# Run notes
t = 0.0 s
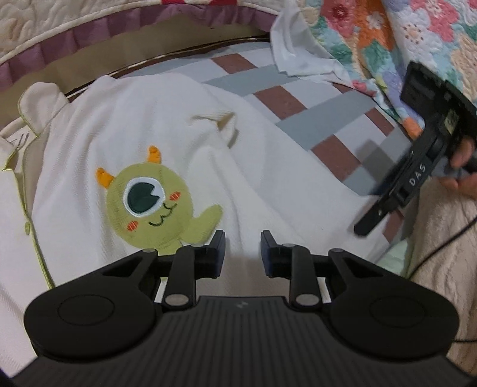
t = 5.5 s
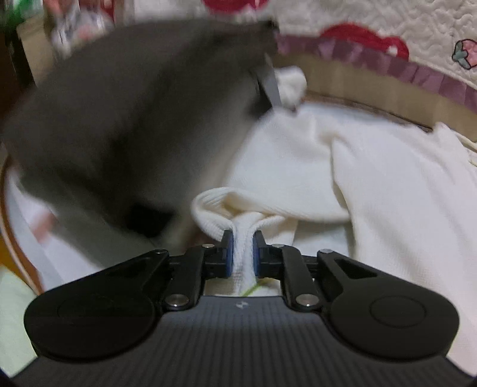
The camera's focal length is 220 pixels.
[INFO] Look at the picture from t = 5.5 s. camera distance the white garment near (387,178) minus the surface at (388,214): 3.2 centimeters.
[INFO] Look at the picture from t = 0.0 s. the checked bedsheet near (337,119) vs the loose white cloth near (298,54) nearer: The checked bedsheet.
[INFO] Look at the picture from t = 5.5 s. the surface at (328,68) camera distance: 37.2 centimeters.
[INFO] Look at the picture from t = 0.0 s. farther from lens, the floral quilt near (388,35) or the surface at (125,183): The floral quilt near (388,35).
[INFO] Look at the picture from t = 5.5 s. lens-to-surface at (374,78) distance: 33.9 centimeters.
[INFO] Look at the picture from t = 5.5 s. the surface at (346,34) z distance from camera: 29.7 centimeters.
